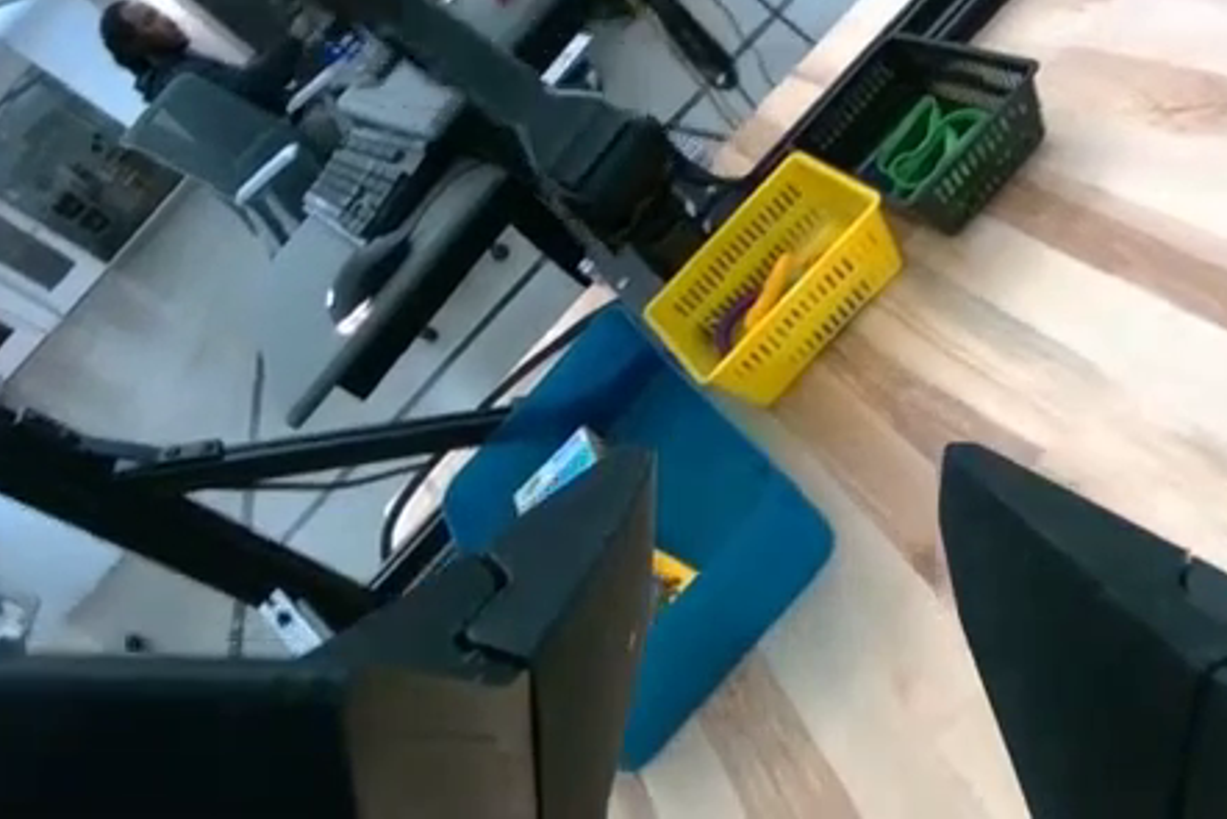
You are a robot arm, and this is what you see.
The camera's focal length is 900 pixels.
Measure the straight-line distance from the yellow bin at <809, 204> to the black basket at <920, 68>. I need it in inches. 4.9 in
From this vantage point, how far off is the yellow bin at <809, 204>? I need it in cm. 62.9 cm
